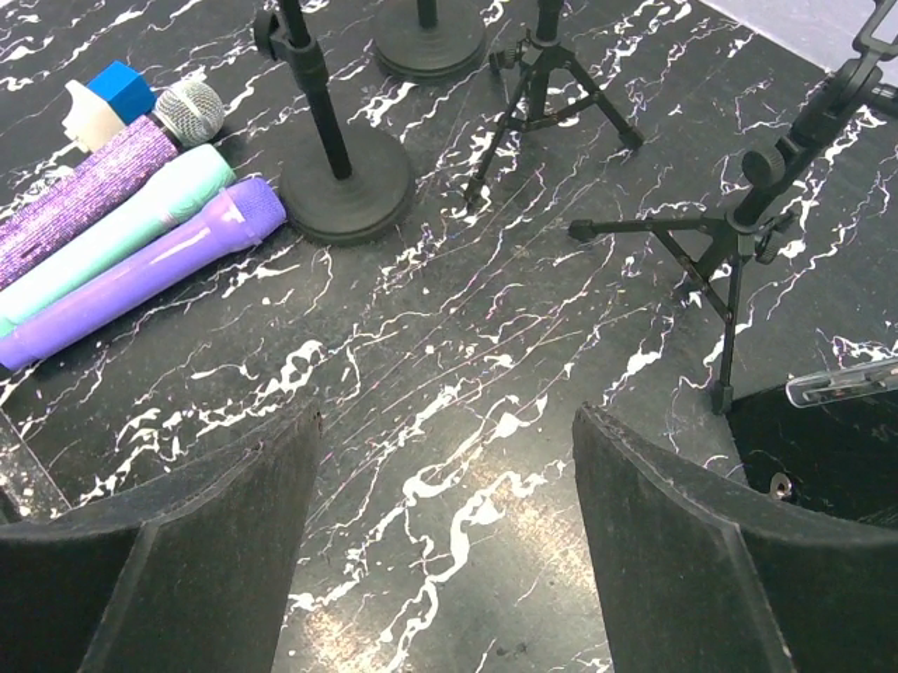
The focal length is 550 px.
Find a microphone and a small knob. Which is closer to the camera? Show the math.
Microphone: pixel (244, 213), depth ≈ 41.8 cm
Small knob: pixel (762, 164), depth ≈ 27.9 cm
Comparison: 27.9 < 41.8
Closer: small knob
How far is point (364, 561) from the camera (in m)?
0.360
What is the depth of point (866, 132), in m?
0.473
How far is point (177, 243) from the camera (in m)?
0.416
